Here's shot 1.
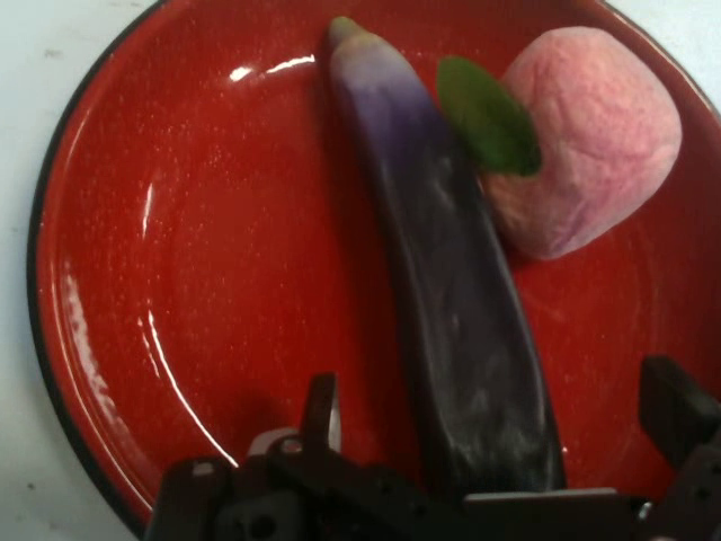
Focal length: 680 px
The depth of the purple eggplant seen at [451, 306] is 21.1 cm.
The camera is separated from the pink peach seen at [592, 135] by 20.8 cm.
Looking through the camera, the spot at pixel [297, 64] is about 26.5 cm away.
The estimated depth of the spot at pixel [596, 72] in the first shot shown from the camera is 21.1 cm.
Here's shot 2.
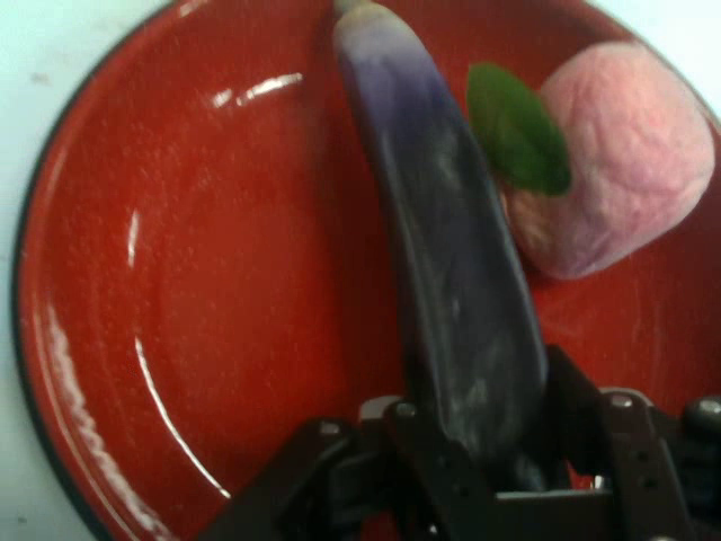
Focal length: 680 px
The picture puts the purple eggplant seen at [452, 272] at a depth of 17.1 cm.
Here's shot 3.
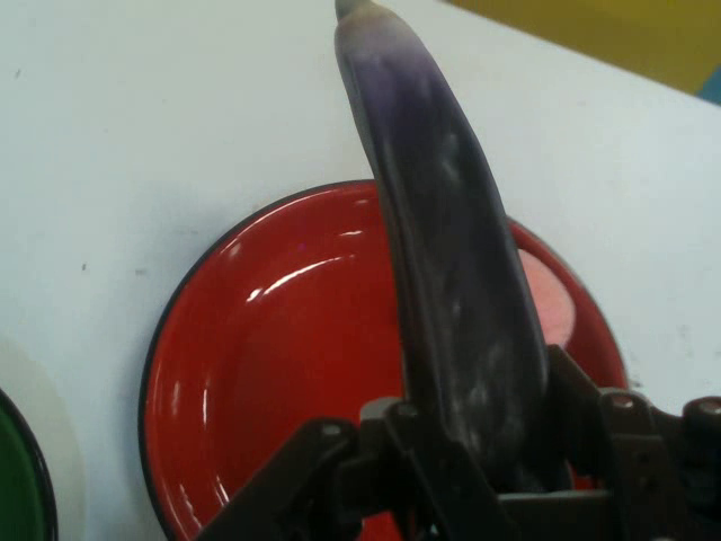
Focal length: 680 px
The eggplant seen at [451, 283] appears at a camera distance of 16.9 cm.
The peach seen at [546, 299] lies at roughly 35.6 cm from the camera.
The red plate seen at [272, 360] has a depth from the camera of 36.8 cm.
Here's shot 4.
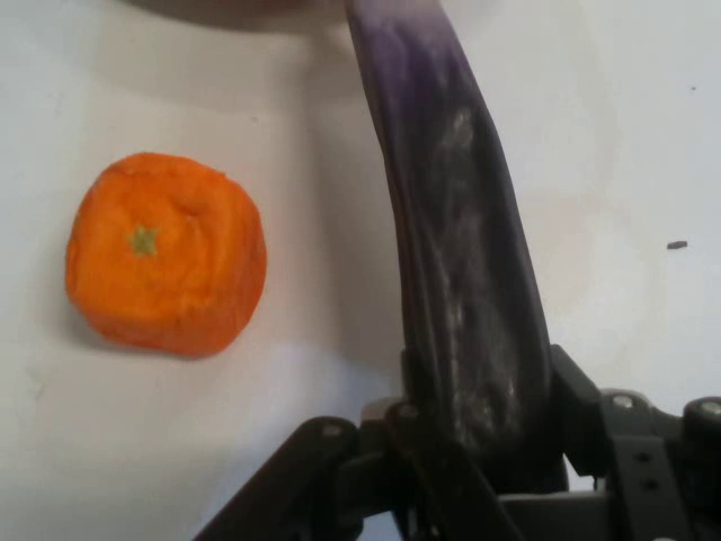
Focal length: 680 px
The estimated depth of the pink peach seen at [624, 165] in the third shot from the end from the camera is 20.0 cm.
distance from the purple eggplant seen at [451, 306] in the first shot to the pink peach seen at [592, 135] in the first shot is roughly 6.7 cm
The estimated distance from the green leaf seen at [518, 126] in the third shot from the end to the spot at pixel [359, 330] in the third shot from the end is 8.6 cm.
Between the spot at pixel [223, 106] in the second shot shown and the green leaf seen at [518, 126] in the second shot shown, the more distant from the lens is the spot at pixel [223, 106] in the second shot shown.
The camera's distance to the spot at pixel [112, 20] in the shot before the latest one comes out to 45.3 cm.
